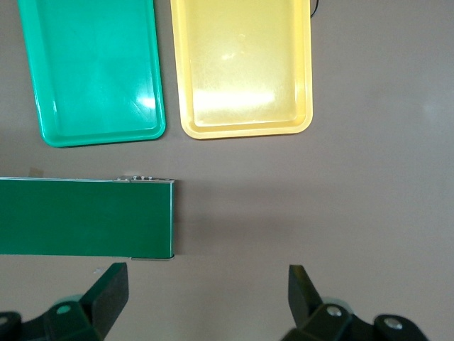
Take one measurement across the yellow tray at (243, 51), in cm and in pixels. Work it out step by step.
Real size ≈ 26.4 cm
Opposite edges: (177, 69), (311, 66)
Size in pixels = sqrt((311 - 177)^2 + (69 - 66)^2) = 134 px
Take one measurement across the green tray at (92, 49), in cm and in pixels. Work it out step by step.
Real size ≈ 25.0 cm
Opposite edges: (31, 75), (158, 62)
Size in pixels = sqrt((158 - 31)^2 + (75 - 62)^2) = 128 px
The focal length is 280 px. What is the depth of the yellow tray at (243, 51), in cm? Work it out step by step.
Depth = focal length * real size / size in pixels = 280 * 26.4 / 134 = 55.2 cm
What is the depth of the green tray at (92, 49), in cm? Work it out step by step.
Depth = focal length * real size / size in pixels = 280 * 25.0 / 128 = 54.7 cm
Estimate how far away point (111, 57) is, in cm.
55.3
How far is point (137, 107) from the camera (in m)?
0.566
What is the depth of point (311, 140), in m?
0.581
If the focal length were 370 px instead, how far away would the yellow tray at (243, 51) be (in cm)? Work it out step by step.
Depth = focal length * real size / size in pixels = 370 * 26.4 / 134 = 72.9 cm
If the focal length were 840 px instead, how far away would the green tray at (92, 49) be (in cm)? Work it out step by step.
Depth = focal length * real size / size in pixels = 840 * 25.0 / 128 = 164.1 cm
